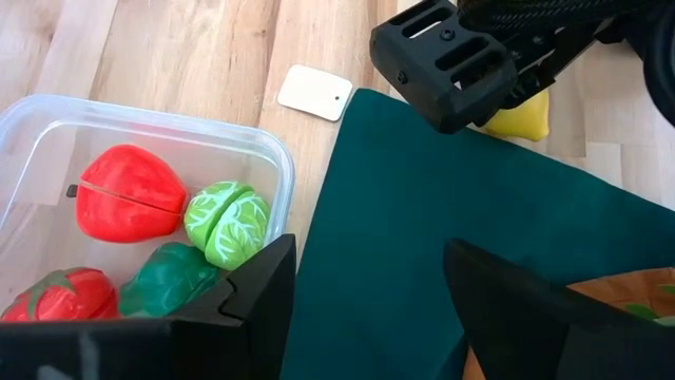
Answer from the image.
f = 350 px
If the image were flipped horizontally, which would be further left, the small white block at (314,93) or the red tomato at (74,295)?
a: the small white block b: the red tomato

a

For a person standing where the camera is and facing the same way, which hand, left or right, is nearer to the red tomato at (74,295)?
a: right b: left

b

